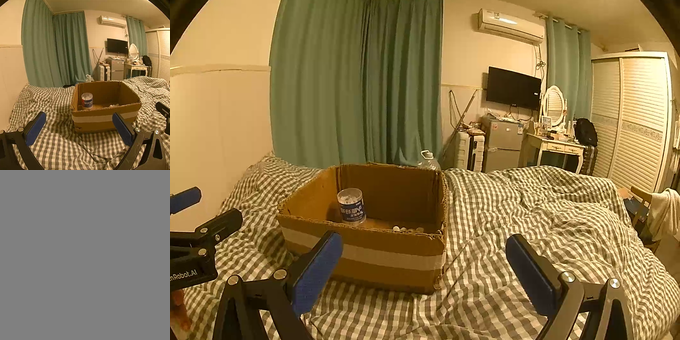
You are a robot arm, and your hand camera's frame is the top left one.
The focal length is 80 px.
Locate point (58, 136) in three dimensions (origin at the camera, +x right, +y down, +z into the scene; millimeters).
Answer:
(-89, 176, 221)

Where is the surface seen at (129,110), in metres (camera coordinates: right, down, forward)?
(0.157, 0.086, 0.244)

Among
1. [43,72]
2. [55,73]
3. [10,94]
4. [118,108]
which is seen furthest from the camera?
[55,73]

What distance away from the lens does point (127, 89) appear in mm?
364

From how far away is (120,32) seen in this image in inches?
77.38

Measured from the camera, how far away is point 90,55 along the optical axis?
86.32 inches

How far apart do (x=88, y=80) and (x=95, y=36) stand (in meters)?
1.331

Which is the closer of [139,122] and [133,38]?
[139,122]

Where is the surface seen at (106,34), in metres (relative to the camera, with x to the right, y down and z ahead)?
(0.652, -1.513, 1.981)

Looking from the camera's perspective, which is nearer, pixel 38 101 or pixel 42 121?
pixel 42 121

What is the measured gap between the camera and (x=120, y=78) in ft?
6.777

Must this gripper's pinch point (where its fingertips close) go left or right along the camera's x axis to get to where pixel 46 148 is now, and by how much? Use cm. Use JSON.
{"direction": "left", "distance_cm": 10.0}

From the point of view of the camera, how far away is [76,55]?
6.911 ft

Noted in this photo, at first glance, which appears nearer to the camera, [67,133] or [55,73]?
[67,133]

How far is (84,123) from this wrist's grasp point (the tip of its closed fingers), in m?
0.150

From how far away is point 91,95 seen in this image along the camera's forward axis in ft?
1.386

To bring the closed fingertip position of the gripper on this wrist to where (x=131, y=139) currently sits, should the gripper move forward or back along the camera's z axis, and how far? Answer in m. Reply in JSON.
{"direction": "back", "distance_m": 0.071}

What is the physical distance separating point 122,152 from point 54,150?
22.8 centimetres

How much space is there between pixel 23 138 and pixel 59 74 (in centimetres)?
226.2

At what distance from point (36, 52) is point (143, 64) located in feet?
9.004

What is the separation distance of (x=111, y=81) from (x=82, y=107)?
22.0 cm

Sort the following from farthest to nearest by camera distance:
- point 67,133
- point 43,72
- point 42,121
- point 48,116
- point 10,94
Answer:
point 43,72
point 10,94
point 48,116
point 67,133
point 42,121

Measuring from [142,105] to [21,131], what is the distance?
21.73 inches

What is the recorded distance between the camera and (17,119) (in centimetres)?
31.5

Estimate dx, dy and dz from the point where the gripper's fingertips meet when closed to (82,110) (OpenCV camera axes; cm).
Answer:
(0.2, 3.5, 10.5)

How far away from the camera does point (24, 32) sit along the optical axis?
0.608m

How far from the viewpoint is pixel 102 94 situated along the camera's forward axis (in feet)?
1.518
